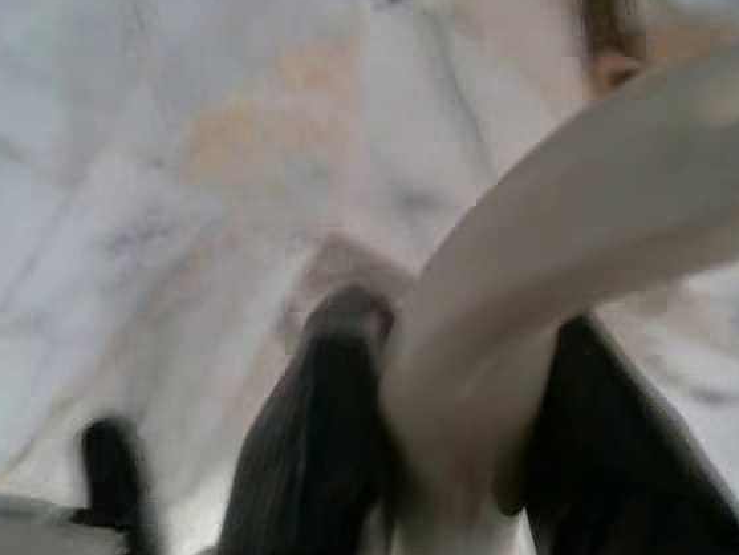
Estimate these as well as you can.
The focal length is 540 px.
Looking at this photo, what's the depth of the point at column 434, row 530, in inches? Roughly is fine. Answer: 3 in
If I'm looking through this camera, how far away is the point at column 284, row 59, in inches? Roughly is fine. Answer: 27 in
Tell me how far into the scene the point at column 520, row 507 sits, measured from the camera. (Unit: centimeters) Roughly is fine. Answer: 7 cm
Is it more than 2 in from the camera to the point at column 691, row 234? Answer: yes
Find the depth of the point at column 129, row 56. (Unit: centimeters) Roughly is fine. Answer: 72 cm
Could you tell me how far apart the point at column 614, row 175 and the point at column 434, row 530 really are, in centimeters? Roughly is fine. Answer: 5 cm
